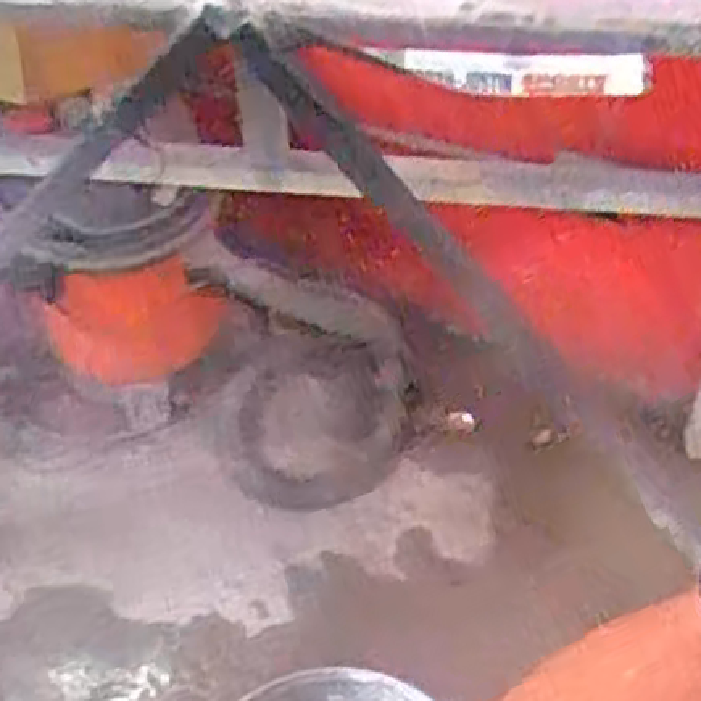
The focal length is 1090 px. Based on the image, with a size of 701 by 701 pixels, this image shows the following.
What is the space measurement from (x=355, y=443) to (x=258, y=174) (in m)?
0.488

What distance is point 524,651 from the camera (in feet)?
5.548

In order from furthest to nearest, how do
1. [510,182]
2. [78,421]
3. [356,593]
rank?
[78,421], [356,593], [510,182]

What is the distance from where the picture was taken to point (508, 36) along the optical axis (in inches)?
32.17

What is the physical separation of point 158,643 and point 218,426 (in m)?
0.370

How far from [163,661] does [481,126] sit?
31.87 inches

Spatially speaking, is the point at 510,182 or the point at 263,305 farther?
the point at 263,305

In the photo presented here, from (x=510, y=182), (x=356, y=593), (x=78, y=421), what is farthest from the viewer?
(x=78, y=421)

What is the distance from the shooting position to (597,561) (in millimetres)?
1685

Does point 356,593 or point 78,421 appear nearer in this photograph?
point 356,593

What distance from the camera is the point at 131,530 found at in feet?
5.471

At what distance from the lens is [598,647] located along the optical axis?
38.5 centimetres

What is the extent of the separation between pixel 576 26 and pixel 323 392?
903 millimetres

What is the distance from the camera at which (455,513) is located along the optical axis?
1.617m

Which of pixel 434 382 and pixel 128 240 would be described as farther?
pixel 434 382

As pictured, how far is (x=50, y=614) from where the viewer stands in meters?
1.507

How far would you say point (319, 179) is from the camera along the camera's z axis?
1.346 m

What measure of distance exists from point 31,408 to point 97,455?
0.133 meters

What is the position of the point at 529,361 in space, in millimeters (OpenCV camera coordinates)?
(267, 16, 1632)

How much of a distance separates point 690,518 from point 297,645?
60.5cm

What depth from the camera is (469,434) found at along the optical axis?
166.4 cm

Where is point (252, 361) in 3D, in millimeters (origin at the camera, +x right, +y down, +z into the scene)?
(-153, 17, 1705)

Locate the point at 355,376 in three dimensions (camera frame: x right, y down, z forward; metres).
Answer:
(0.007, 0.038, 1.627)
